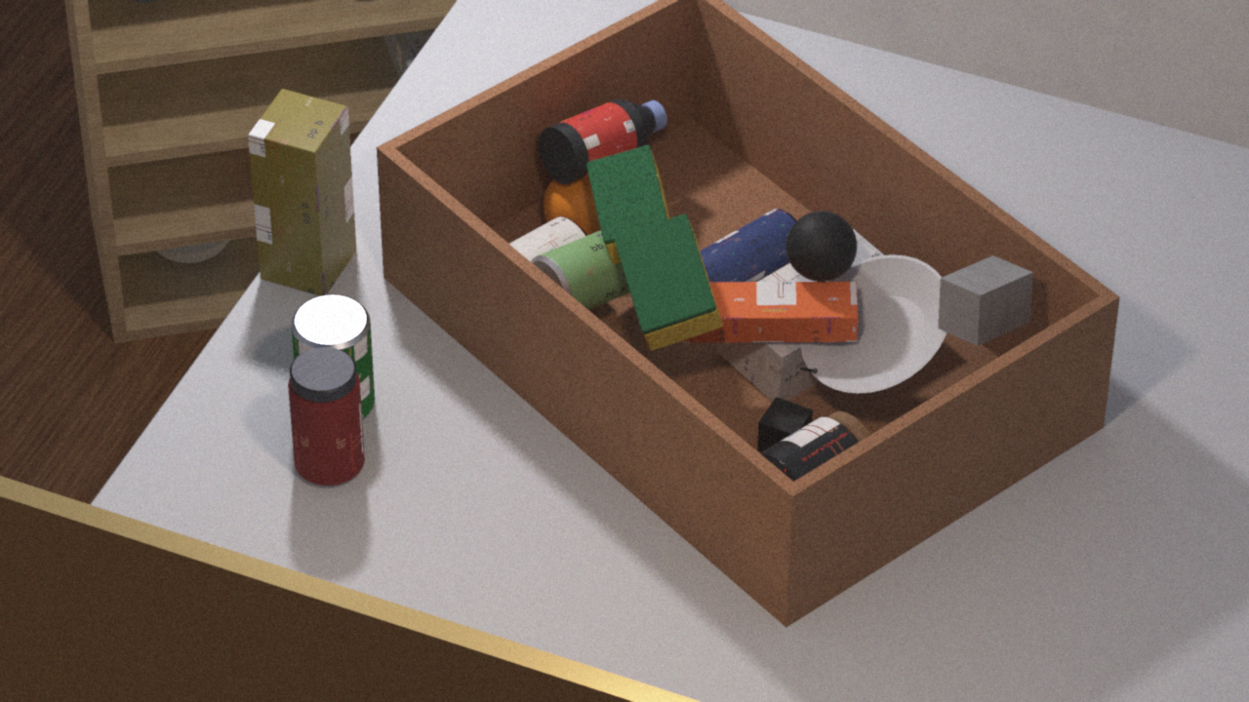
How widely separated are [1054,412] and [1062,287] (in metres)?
0.12

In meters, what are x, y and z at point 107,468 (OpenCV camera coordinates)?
(-0.652, 0.148, 4.936)

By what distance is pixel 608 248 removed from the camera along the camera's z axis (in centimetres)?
369.6

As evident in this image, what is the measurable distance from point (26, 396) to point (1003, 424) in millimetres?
1833

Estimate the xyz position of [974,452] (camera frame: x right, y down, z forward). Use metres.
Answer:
(0.319, 0.093, 3.567)

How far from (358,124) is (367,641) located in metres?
1.94

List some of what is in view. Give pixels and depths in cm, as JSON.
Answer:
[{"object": "plate", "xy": [883, 327], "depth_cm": 367.6}, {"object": "jar", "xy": [326, 416], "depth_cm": 357.4}]

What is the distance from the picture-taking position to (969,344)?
12.400 ft

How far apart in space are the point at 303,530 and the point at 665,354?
0.41 meters

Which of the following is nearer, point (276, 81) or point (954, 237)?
point (954, 237)

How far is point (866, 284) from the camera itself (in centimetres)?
370.1

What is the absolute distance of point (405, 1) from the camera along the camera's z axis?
4866mm

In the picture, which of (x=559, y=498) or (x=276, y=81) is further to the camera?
(x=276, y=81)

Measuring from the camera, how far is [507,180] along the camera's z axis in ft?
12.71

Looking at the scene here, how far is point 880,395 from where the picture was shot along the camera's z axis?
12.234 feet

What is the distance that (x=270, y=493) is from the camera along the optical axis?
3637mm

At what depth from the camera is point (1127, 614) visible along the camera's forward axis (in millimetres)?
3531

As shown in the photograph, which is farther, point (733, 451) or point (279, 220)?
point (279, 220)
